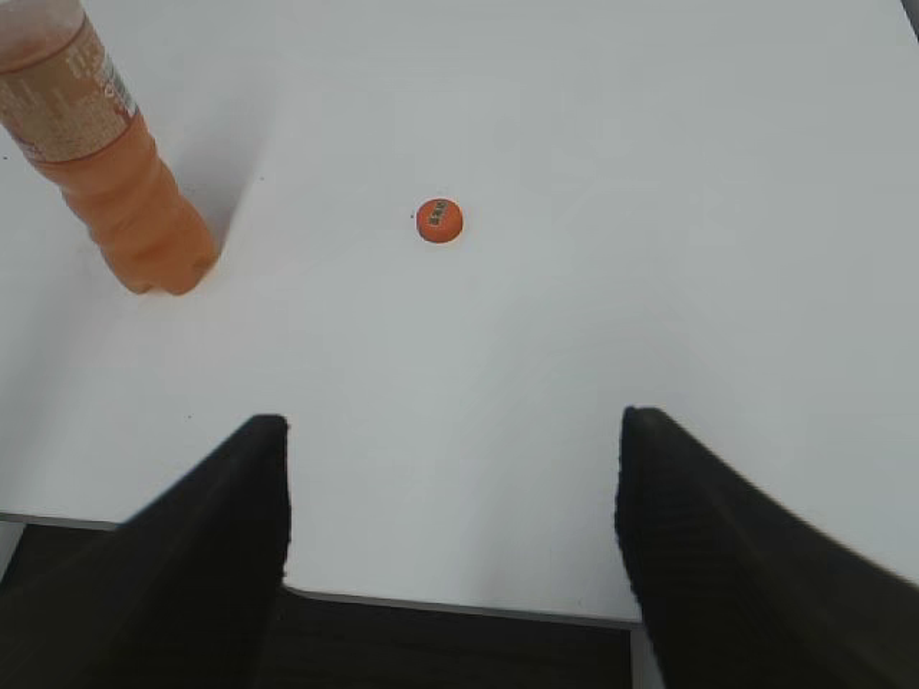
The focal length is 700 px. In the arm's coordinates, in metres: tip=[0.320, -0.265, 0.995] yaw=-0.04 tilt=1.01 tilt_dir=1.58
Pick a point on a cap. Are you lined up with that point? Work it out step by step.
Cap: pixel (441, 218)
Where the gripper would land if lowered vertically: (487, 663)
Error right in the picture ≈ -0.019 m
Error up in the picture ≈ 0.252 m
Picture right, in the arm's axes = (cos(yaw), sin(yaw)) = (cos(-0.04), sin(-0.04)) = (0.999, -0.040)
Picture up, in the arm's axes = (-sin(yaw), cos(yaw)) = (0.040, 0.999)
Move = error right × picture right + error up × picture up = -0.019 × (0.999, -0.040) + 0.252 × (0.040, 0.999) = (-0.009, 0.253) m
Goal = tip + move = (0.320, -0.265) + (-0.009, 0.253) = (0.311, -0.012) m
Length of the move = √((-0.009)² + 0.253²) = 0.253 m
Lined up (within 0.02 m)? 0.253 ≥ 0.02, so no
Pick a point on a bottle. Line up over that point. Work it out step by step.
Bottle: pixel (101, 160)
Where the gripper would land if lowered vertically: (487, 663)
Error right in the picture ≈ -0.180 m
Error up in the picture ≈ 0.217 m
Picture right, in the arm's axes = (cos(yaw), sin(yaw)) = (cos(-0.04), sin(-0.04)) = (0.999, -0.040)
Picture up, in the arm's axes = (-sin(yaw), cos(yaw)) = (0.040, 0.999)
Move = error right × picture right + error up × picture up = -0.180 × (0.999, -0.040) + 0.217 × (0.040, 0.999) = (-0.171, 0.224) m
Goal = tip + move = (0.320, -0.265) + (-0.171, 0.224) = (0.149, -0.041) m
Length of the move = √((-0.171)² + 0.224²) = 0.282 m
Lined up before the move (within 0.02 m)? 0.282 ≥ 0.02, so no
